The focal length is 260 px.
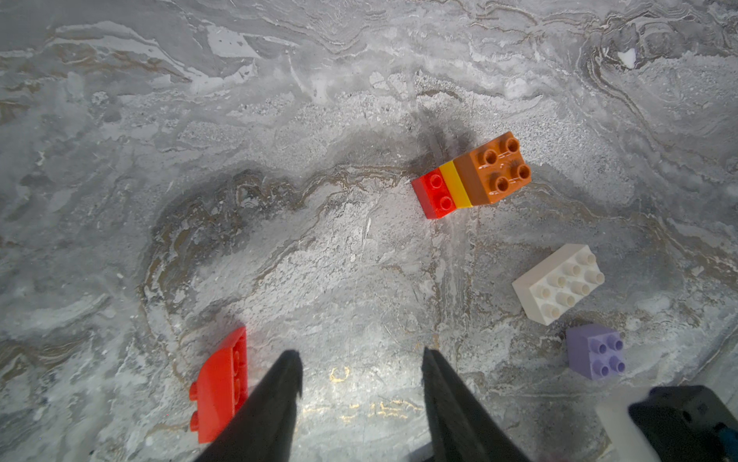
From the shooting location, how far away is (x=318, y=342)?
0.19 m

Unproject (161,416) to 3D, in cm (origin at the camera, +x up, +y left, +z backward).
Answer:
(-11.0, 13.3, -17.0)

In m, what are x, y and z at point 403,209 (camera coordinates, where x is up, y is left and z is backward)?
(0.016, -0.026, -0.202)

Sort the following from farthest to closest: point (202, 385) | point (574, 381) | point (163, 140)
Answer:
point (574, 381) → point (163, 140) → point (202, 385)

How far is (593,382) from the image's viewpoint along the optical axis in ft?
0.78

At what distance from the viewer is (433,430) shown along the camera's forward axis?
8.6cm

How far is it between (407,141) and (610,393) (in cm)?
27.2

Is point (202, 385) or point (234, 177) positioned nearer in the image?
point (202, 385)

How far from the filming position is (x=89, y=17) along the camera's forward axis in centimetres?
15.7

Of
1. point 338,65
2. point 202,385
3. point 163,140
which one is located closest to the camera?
point 202,385

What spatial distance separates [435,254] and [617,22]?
10.85 inches

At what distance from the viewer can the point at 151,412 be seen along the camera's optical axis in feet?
0.55

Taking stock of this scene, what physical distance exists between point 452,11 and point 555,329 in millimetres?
263

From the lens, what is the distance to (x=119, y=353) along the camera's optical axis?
16.4 cm

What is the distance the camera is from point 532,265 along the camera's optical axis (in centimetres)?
22.6

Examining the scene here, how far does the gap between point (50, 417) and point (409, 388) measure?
0.23 metres

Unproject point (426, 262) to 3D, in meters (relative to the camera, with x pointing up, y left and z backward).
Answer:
(-0.022, -0.044, -0.206)

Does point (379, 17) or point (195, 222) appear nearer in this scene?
point (195, 222)

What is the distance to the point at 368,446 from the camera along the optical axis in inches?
7.82

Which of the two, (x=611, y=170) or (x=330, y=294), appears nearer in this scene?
(x=330, y=294)

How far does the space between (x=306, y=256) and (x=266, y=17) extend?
0.16m

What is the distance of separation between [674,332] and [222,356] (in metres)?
0.38

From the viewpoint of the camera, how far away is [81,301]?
159 mm
